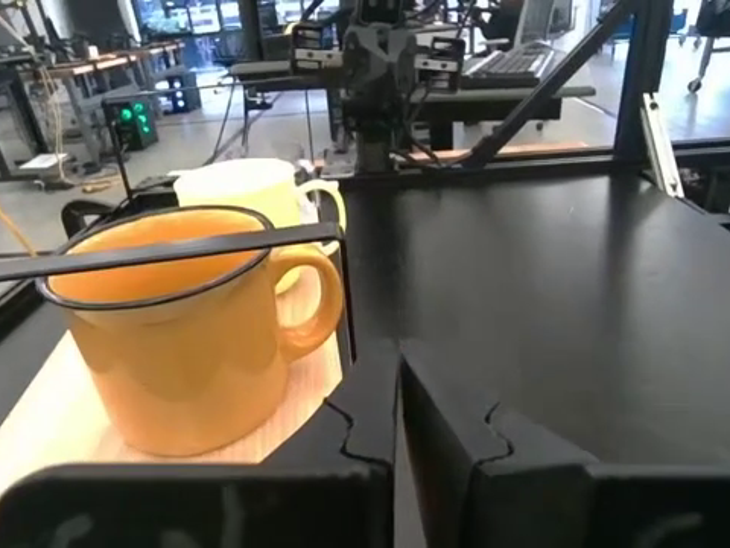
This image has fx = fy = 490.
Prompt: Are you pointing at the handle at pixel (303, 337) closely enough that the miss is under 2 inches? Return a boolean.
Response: False

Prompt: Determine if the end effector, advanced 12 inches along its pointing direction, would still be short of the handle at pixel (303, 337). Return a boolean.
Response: False

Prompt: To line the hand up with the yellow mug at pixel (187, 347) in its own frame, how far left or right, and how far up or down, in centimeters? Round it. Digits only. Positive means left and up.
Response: +8, -5

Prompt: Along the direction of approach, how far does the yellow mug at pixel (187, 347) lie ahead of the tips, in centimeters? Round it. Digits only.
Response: 10

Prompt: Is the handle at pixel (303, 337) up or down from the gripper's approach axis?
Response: down

